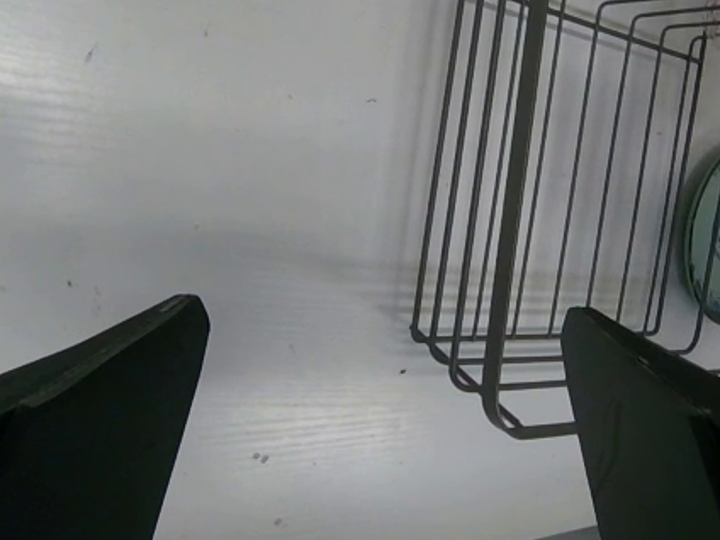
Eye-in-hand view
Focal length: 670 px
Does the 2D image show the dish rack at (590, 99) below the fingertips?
no
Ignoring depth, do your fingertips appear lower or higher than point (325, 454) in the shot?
higher
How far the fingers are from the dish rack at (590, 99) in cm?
roughly 32.7cm
